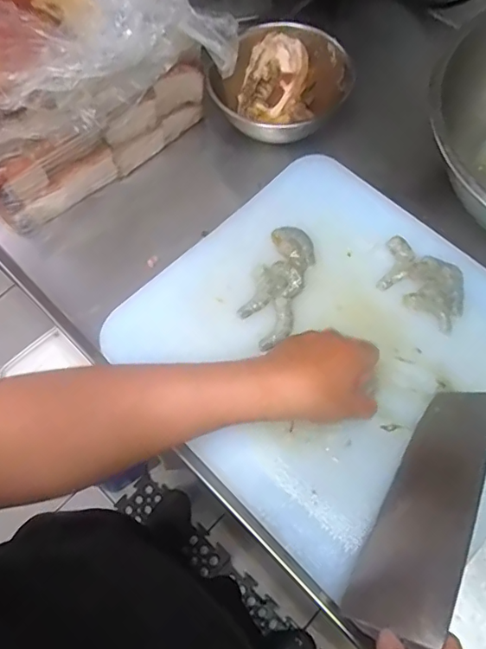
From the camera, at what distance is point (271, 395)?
39.1 cm

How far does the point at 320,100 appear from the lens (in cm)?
67.0

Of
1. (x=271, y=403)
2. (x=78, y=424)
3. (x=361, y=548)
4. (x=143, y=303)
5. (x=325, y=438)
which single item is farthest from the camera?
(x=143, y=303)

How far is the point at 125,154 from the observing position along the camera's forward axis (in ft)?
2.042

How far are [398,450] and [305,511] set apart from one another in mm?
102

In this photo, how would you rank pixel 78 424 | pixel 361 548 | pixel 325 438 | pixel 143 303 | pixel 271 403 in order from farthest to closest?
pixel 143 303 > pixel 325 438 > pixel 361 548 > pixel 271 403 > pixel 78 424

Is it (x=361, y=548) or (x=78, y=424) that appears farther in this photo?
(x=361, y=548)

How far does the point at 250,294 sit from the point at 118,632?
1.041 feet

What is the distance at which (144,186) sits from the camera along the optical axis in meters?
0.666

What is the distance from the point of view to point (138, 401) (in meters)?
0.356

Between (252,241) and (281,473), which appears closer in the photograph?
(281,473)

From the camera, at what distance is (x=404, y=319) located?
1.733ft

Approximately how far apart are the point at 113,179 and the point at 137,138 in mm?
59

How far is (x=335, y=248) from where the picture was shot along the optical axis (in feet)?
1.833

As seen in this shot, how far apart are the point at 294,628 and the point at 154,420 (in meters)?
0.985

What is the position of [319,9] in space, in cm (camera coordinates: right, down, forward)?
(10.5, -43.2, 71.2)

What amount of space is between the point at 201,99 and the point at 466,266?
37.6cm

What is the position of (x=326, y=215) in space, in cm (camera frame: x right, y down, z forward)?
(9.1, -11.9, 56.8)

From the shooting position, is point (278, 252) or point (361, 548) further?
point (278, 252)

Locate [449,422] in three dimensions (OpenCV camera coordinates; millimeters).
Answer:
(183, 87, 460)

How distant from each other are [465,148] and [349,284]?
0.251 m

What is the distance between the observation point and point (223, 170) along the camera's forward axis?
660 millimetres

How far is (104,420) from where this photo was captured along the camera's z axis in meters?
0.351
